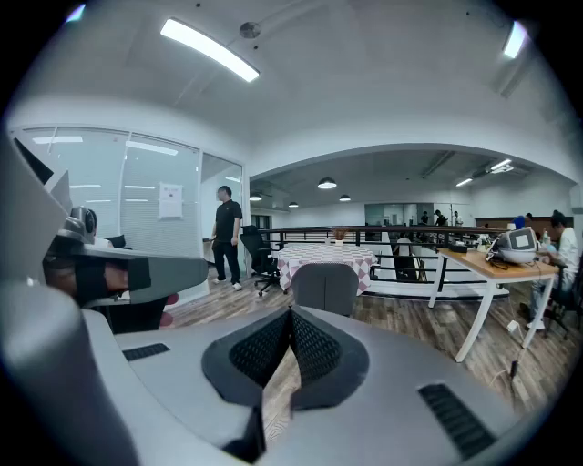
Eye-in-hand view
distance camera to point (336,259)	1.1m
the table located at (325,258) observed depth	1.1m
point (325,229) observed depth	2.2m
farther item, point (186,251) vs point (252,286)	point (252,286)
point (325,229) ↔ the table located at (325,258) distance	1.1m
sensor-to-point (327,186) distance	3.6m
point (218,177) depth estimate	3.0m
